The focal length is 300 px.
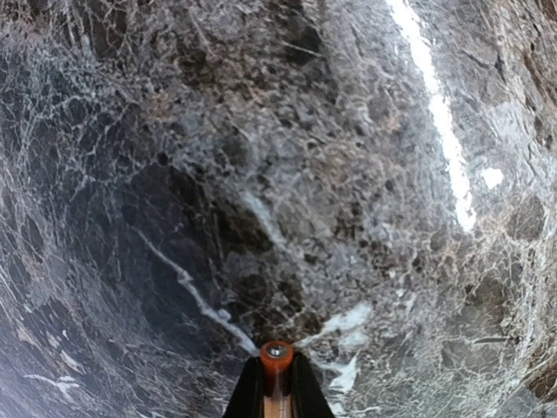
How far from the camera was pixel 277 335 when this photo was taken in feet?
0.297

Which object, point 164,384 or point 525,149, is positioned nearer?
point 525,149

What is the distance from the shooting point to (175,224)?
0.266 feet

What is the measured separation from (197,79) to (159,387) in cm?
12.2

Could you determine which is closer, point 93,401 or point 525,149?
point 525,149

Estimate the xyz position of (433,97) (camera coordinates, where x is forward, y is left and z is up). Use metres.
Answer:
(0.063, -0.040, 0.028)

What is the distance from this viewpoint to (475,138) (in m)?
0.064

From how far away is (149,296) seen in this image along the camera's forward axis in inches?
3.58

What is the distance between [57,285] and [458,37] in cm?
15.8

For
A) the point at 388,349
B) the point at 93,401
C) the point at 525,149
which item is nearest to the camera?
the point at 525,149

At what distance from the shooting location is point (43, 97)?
0.072 m

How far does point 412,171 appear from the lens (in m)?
0.070

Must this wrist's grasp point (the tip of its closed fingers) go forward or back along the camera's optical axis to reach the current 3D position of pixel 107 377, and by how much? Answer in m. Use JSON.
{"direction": "forward", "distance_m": 0.020}

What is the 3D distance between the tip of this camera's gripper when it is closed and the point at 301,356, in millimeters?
11

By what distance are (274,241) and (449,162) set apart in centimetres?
5.1

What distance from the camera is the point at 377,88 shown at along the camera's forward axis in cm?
6.4

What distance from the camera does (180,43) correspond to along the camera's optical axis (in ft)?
0.212

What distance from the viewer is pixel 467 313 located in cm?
8.2

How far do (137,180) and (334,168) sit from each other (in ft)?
0.176

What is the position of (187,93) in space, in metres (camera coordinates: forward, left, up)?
(0.069, 0.021, 0.029)

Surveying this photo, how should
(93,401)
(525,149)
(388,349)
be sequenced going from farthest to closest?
1. (93,401)
2. (388,349)
3. (525,149)

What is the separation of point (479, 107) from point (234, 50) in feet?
0.211

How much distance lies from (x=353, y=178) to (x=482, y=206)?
40mm

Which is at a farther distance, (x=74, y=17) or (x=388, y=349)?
(x=388, y=349)

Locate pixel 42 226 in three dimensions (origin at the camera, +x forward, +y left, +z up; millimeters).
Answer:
(88, 85, -6)

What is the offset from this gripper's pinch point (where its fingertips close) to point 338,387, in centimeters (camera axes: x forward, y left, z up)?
(0.5, -2.3, -1.2)

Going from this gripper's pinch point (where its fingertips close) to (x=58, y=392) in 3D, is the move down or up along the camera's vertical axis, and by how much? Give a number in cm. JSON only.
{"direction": "down", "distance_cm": 6.1}
